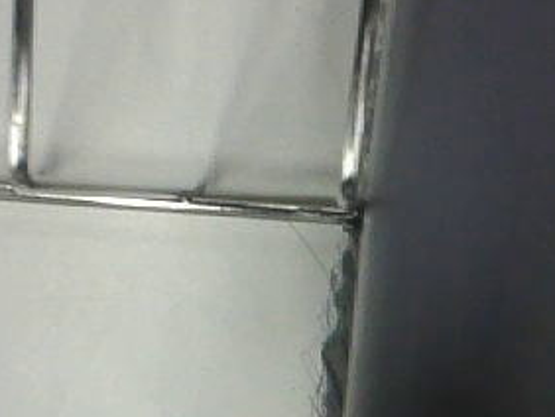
From this vantage point, how far off is point <221, 91>?
A: 379 millimeters
B: 224 millimeters
Answer: B: 224 millimeters
How long would a straight line from point <83, 34> to point <321, 364> be?
A: 93 millimeters
B: 62 millimeters
Answer: A: 93 millimeters
How far is it from point <174, 148> over to point <77, 40>?
A: 11 millimeters
B: 19 millimeters
C: 32 millimeters
Answer: C: 32 millimeters
What is the direct line distance between point <221, 193> and point <292, 120>?
A: 23 millimeters
B: 107 millimeters
C: 230 millimeters
D: 50 millimeters
Answer: A: 23 millimeters
distance from camera to point <174, 148>?
A: 227 millimeters
B: 746 millimeters
C: 411 millimeters
Answer: A: 227 millimeters
Check whether the distance from the camera to point <321, 364> is below 500 millimeters.
A: No
B: Yes
Answer: B: Yes
